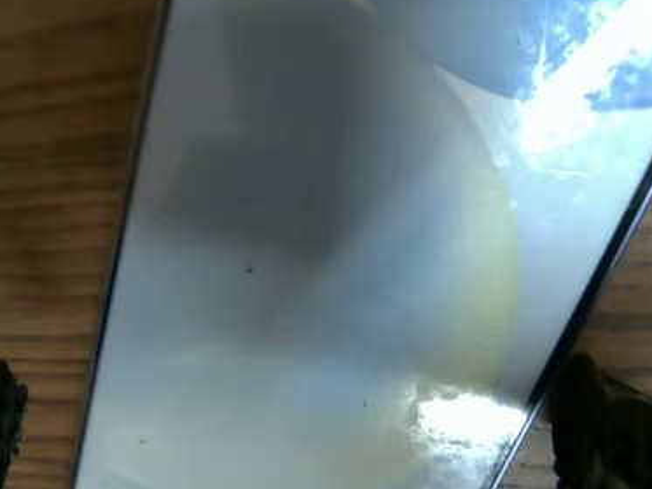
**How far is the phone located at (439, 51) displaced sideways from the gripper fingers (meters)? Answer in JSON. Positive means right.**
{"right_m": 0.022}

**how much further does the gripper need to advance to be level with the phone located at (439, 51)
I need it in meters. Answer in JSON.**
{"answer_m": 0.011}

